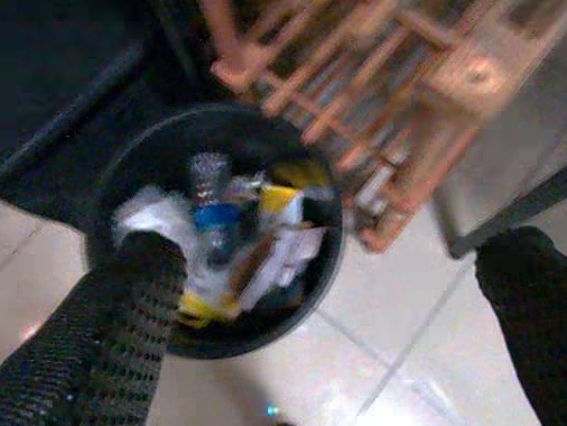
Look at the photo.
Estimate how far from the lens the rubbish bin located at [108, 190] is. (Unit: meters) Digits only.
0.472
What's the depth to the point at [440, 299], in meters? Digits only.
0.620
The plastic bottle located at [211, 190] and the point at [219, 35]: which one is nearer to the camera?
point at [219, 35]
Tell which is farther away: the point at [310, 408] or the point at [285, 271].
point at [310, 408]
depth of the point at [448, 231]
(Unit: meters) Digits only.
0.635
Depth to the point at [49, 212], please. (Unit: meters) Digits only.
0.586
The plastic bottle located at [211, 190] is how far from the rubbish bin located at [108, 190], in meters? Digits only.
0.118
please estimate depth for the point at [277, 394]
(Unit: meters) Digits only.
0.614
